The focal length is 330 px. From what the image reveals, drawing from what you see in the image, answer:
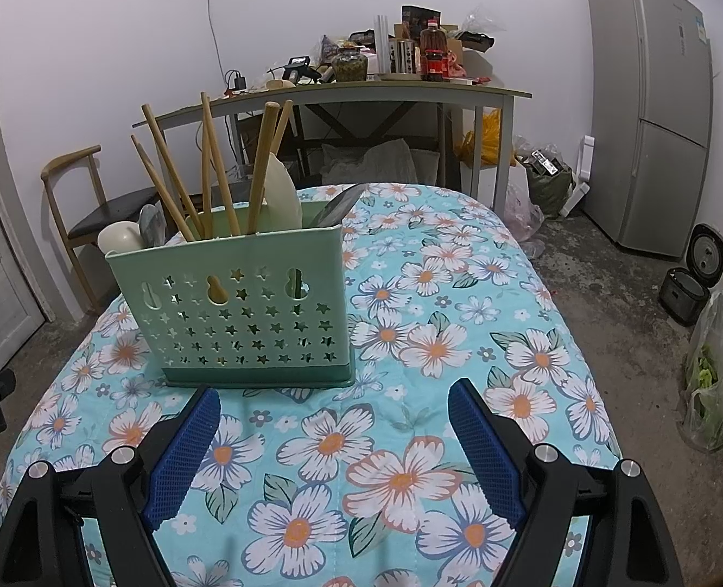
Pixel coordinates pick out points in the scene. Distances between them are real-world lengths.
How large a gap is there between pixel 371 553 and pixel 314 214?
238 mm

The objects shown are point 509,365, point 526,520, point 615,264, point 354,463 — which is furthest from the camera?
point 615,264

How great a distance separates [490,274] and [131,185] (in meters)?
1.729

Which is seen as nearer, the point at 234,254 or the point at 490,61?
the point at 234,254

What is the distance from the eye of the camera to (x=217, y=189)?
112.6 cm

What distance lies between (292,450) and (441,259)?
0.972 ft

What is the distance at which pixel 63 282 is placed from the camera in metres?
1.030

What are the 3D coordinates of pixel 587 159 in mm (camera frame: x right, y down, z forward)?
(1422, -826, 1607)

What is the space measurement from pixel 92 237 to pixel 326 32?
1.816 m

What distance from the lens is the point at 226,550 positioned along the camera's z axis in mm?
155

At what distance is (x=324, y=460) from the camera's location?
0.715 ft

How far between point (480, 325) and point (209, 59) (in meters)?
2.490

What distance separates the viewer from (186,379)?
0.900 feet

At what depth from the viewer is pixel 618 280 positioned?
1.262 m

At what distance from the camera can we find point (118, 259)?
0.654ft

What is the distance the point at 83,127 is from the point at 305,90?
44.95 inches

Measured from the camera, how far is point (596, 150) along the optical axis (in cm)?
155.0

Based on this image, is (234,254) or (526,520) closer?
(526,520)

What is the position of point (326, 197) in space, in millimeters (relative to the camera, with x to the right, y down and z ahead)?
(-61, -174, 586)

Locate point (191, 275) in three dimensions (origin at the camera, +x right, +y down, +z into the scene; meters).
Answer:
(-0.119, -0.013, 0.214)

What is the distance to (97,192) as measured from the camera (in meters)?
1.137

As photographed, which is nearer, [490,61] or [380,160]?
[380,160]

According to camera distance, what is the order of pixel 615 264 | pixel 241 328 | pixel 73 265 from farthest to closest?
pixel 615 264 > pixel 73 265 > pixel 241 328
